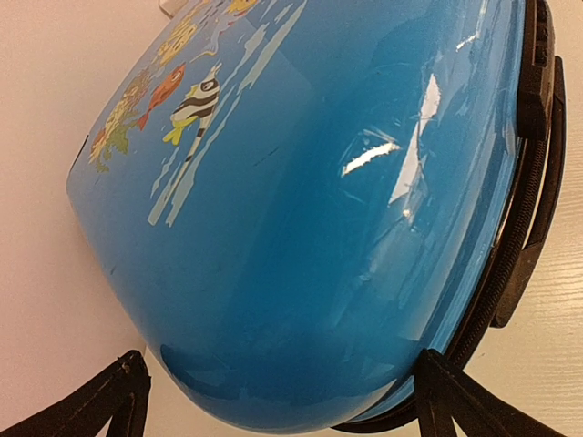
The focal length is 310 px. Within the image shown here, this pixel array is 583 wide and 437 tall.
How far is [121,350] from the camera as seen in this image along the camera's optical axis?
428 mm

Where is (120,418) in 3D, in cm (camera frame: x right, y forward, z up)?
(-5.2, 7.5, -6.6)

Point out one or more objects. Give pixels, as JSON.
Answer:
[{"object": "luggage", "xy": [301, 228]}]

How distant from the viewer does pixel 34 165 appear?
34.7 centimetres

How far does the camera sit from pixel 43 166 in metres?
0.36

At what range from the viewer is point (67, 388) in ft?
1.12

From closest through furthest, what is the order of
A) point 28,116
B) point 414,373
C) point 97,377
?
point 97,377, point 414,373, point 28,116

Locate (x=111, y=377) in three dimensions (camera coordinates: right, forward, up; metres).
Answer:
(-0.049, 0.071, -0.047)

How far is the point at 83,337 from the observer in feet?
1.25

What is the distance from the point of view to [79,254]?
1.308 feet

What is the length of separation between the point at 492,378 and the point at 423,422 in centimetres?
17.0

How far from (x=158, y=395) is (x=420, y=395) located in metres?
0.44

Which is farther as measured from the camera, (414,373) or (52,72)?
(52,72)

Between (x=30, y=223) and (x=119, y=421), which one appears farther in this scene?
(x=30, y=223)

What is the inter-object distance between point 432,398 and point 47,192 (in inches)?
19.45

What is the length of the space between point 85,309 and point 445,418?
1.586 feet

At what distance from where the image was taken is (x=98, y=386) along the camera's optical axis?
6.5 cm

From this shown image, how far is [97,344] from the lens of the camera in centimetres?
39.7
